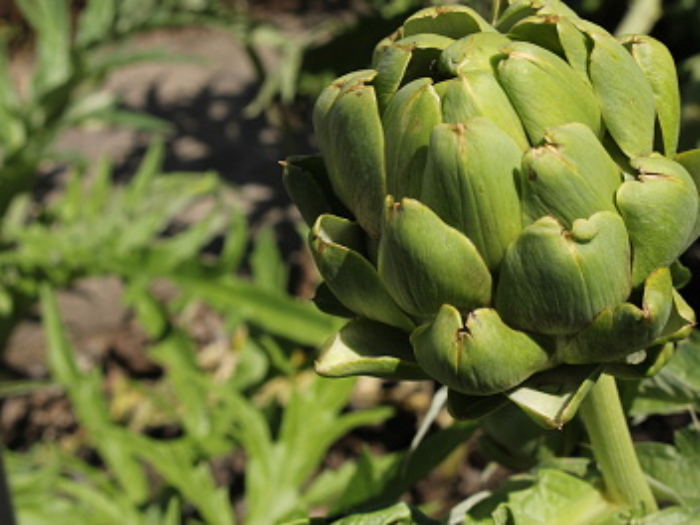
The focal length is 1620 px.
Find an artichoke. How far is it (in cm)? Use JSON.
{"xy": [506, 207], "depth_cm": 36.5}
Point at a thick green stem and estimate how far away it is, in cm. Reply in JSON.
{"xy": [615, 448], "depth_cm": 42.3}
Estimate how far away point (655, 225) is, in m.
0.37
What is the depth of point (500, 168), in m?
0.36
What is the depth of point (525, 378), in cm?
37.9
